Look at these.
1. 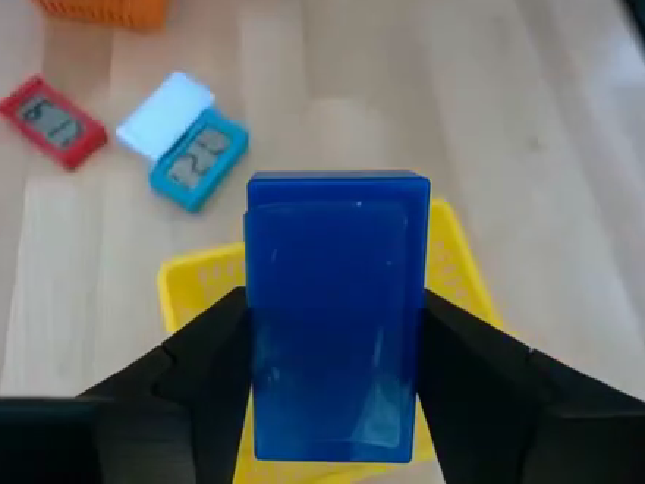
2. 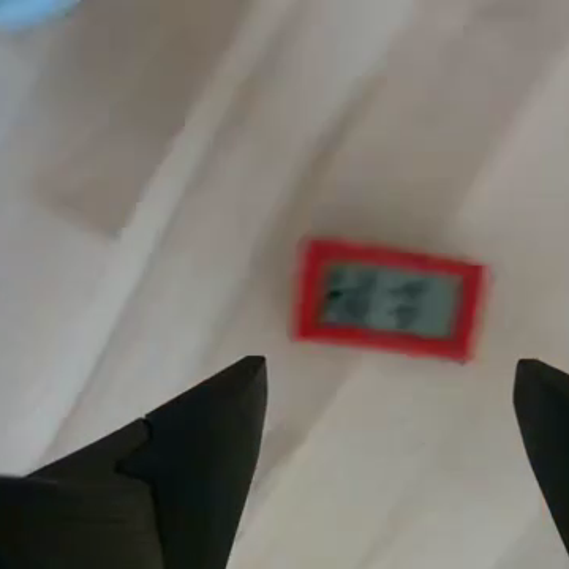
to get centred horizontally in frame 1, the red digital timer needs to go right.
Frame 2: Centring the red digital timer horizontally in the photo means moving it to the left.
